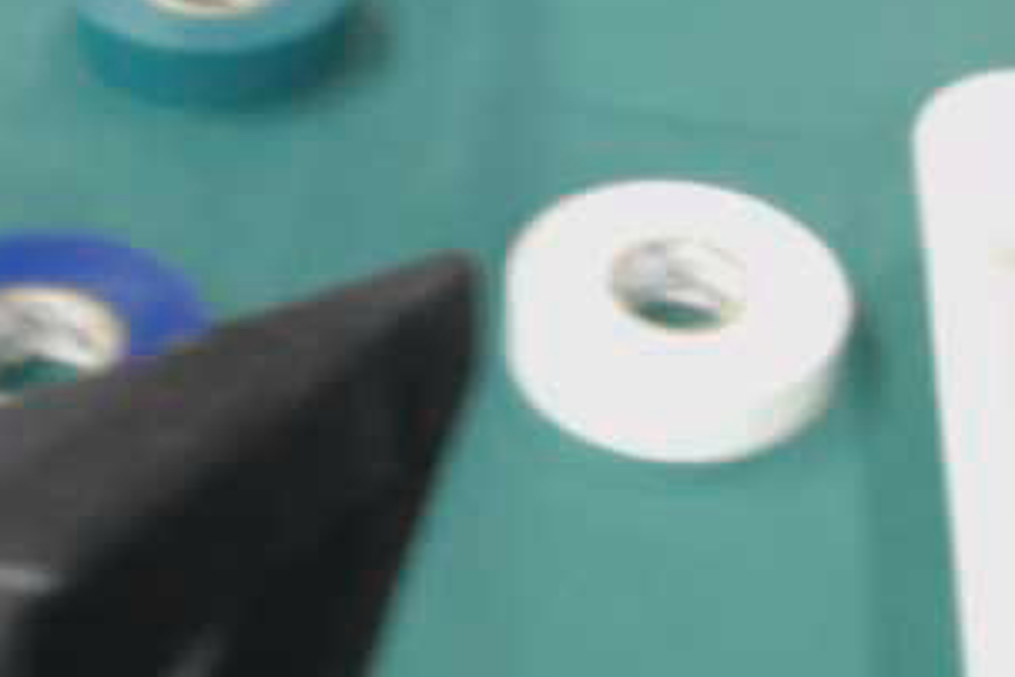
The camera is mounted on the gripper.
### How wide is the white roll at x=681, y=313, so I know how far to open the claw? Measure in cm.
7.6 centimeters

